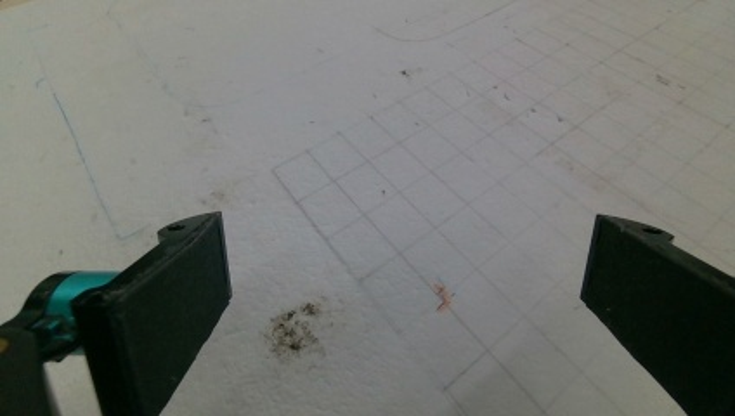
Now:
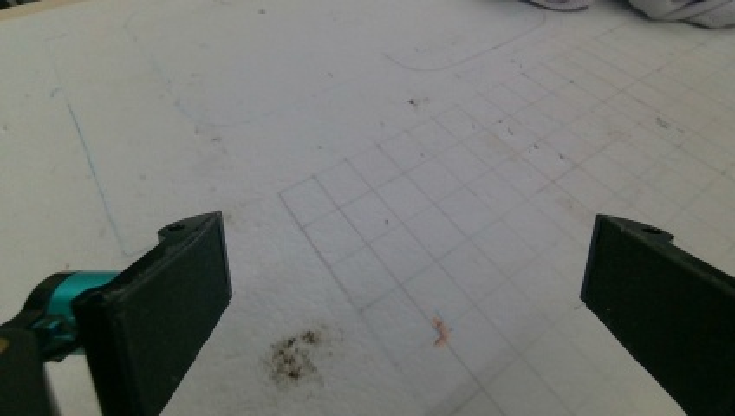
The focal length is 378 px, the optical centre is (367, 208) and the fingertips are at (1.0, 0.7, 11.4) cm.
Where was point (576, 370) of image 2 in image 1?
[583, 328]
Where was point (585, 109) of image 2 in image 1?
[582, 70]
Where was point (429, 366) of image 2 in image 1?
[432, 331]
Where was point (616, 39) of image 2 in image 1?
[612, 0]
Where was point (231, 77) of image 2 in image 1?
[219, 58]
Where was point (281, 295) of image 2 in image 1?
[279, 269]
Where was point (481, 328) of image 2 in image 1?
[483, 291]
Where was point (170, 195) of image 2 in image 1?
[162, 177]
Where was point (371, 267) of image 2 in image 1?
[369, 237]
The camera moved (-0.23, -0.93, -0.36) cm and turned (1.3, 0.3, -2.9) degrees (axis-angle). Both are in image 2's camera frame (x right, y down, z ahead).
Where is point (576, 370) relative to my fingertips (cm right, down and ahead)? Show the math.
Same point in image 1: (583, 328)
Lens distortion: small
Corrected for the turn = (583, 328) rotated by (-1.3, -0.3, 2.9) degrees = (575, 348)
Parallax in y = 348 - 370 = -22 px
Pixels from centre = 348 - 208 = 140 px
Depth = (focal length * move down - pixels from centre * move ahead) / parallax = (378 * (-0.93) - 140 * (-0.36)) / (-22) = (-351.54 - (-50.4)) / (-22) = -301.14 / (-22) = 13.7 cm
Right of the camera = (x - centre x) * depth / focal length = (576 - 367) * 13.7 / 378 = 7.6 cm
Down from the camera = (y - centre y) * depth / focal length = (370 - 208) * 13.7 / 378 = 5.9 cm
Offset = (right, down, depth) - fingertips = (7.6, 5.9, 13.7) - (1.0, 0.7, 11.4) = (6.6, 5.2, 2.3) cm
Between the fingers? no
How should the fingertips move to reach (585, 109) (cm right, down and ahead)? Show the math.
Same point in image 1: (582, 70)
Lens distortion: small
Corrected for the turn = (582, 70) rotated by (-1.3, -0.3, 2.9) degrees = (584, 91)
Parallax in y = 91 - 109 = -18 px
Pixels from centre = 91 - 208 = -117 px
Depth = (focal length * move down - pixels from centre * move ahead) / parallax = (378 * (-0.93) - (-117) * (-0.36)) / (-18) = (-351.54 - 42.12) / (-18) = -393.66 / (-18) = 21.9 cm
Right of the camera = (x - centre x) * depth / focal length = (585 - 367) * 21.9 / 378 = 12.6 cm
Down from the camera = (y - centre y) * depth / focal length = (109 - 208) * 21.9 / 378 = -5.7 cm
Offset = (right, down, depth) - fingertips = (12.6, -5.7, 21.9) - (1.0, 0.7, 11.4) = (11.6, -6.4, 10.5) cm
Between the fingers? no
